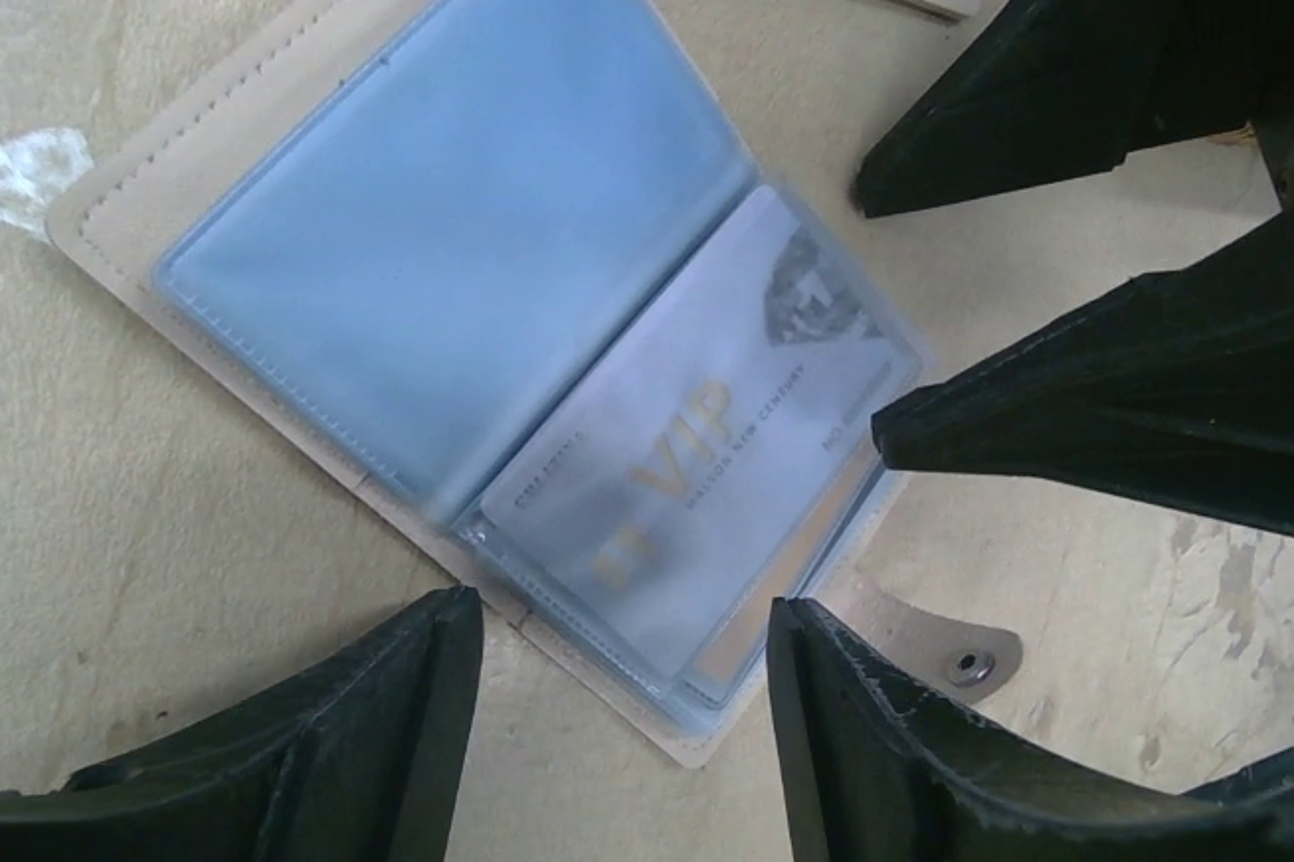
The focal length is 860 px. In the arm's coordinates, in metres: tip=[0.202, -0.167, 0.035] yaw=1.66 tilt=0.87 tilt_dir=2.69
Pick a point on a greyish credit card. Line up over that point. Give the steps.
Greyish credit card: pixel (651, 497)
Where the gripper would land: (586, 592)
Error right in the picture ≈ 0.015 m
Error up in the picture ≈ 0.017 m
Picture right, in the arm's axes = (cos(yaw), sin(yaw)) = (cos(1.66), sin(1.66)) = (-0.089, 0.996)
Picture up, in the arm's axes = (-sin(yaw), cos(yaw)) = (-0.996, -0.089)
Move = error right × picture right + error up × picture up = 0.015 × (-0.089, 0.996) + 0.017 × (-0.996, -0.089) = (-0.018, 0.013) m
New position = tip + move = (0.202, -0.167) + (-0.018, 0.013) = (0.184, -0.154) m
Length of the move = √((-0.018)² + 0.013²) = 0.022 m
Lined up before the move (within 0.02 m)? 0.022 ≥ 0.02, so no
